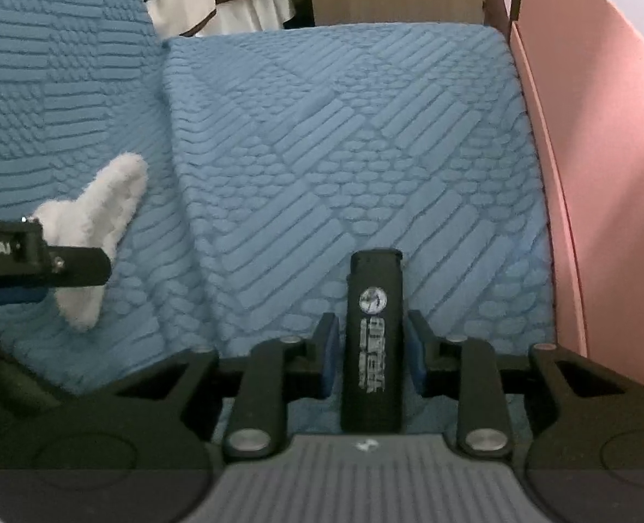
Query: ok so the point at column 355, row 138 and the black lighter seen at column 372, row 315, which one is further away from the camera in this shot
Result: the point at column 355, row 138
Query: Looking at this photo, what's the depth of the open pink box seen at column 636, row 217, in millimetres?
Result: About 95 millimetres from the camera.
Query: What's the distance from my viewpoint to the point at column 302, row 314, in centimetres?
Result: Roughly 19 centimetres from the viewpoint.
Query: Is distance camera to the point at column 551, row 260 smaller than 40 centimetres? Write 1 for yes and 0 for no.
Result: 1
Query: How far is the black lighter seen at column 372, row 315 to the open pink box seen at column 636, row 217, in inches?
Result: Around 4 inches.
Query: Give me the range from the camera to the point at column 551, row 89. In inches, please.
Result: Somewhere near 7 inches.
